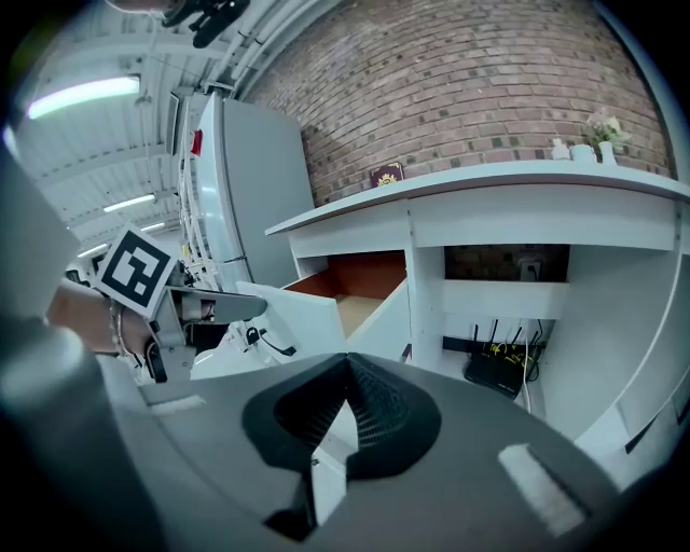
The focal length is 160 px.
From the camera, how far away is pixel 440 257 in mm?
512

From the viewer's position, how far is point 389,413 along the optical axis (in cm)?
6.1

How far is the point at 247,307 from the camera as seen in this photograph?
18.2 centimetres

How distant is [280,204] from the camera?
0.769m

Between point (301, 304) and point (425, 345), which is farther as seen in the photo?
point (425, 345)

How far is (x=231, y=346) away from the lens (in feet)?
3.671

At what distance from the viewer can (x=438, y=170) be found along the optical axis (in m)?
0.579

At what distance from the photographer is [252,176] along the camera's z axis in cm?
63.0

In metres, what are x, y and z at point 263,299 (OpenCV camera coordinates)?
(-0.118, 0.037, 0.210)

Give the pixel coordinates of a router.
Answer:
(496, 372)

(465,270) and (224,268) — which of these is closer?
(465,270)

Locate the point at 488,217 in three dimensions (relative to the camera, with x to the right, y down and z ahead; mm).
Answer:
(189, -74, 172)

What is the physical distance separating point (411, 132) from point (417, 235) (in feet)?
2.254

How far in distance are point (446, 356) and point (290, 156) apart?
1389mm

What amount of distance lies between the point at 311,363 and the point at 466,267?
79.3 cm

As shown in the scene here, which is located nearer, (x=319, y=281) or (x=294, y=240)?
(x=294, y=240)

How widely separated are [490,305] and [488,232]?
52.2 cm

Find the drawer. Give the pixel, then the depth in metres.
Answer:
[350,290], 0.512 metres

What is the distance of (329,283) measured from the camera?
1.685 ft
